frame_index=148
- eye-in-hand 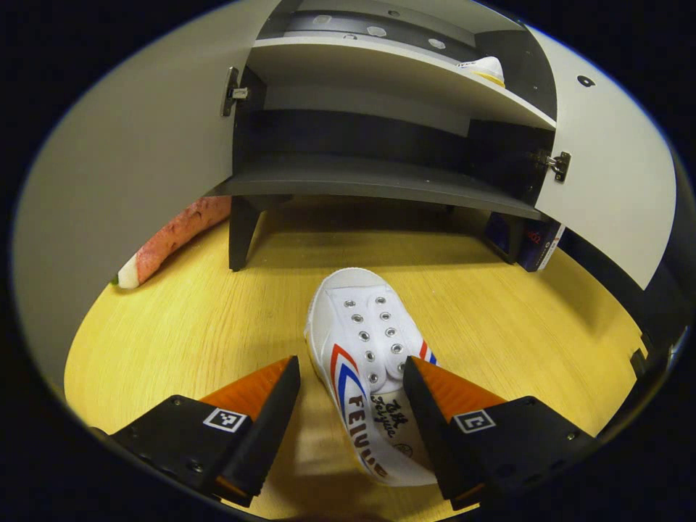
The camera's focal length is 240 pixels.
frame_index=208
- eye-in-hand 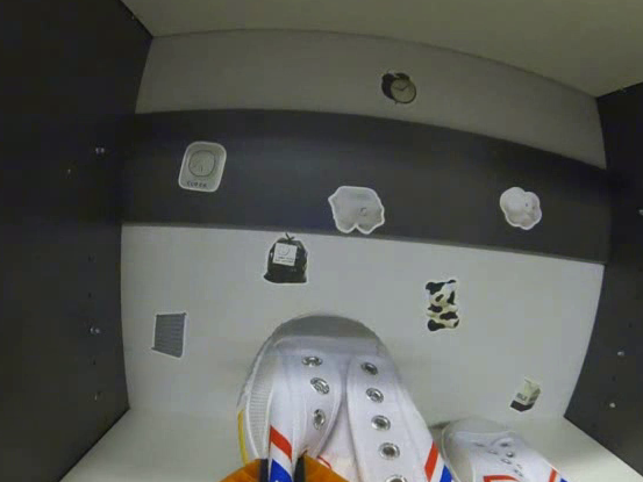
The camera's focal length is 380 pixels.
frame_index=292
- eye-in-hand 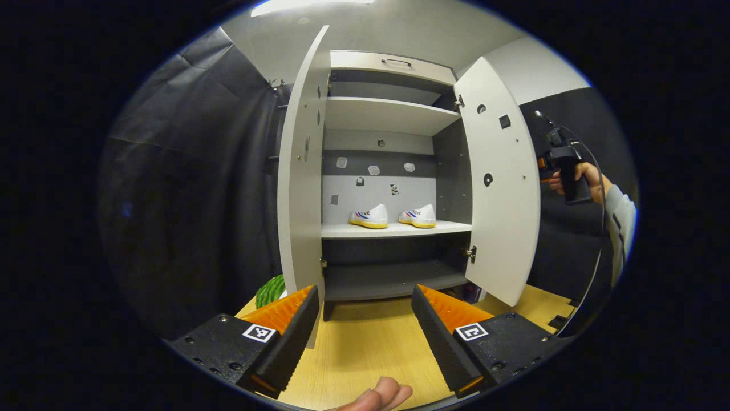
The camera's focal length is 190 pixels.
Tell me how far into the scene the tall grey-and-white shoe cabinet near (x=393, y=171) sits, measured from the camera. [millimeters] 773
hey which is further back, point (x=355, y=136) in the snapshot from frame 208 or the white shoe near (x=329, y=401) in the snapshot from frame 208 point (x=355, y=136) in the snapshot from frame 208
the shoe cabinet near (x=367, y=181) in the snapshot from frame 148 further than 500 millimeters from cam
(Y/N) N
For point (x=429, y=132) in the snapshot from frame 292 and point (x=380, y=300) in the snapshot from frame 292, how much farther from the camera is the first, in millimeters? 149
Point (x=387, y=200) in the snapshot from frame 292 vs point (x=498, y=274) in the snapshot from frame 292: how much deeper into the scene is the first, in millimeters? 424
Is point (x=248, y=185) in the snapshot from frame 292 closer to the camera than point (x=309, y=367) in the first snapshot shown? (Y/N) N
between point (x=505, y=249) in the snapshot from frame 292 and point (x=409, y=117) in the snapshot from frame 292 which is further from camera point (x=409, y=117) in the snapshot from frame 292
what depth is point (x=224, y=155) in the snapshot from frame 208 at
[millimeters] 320
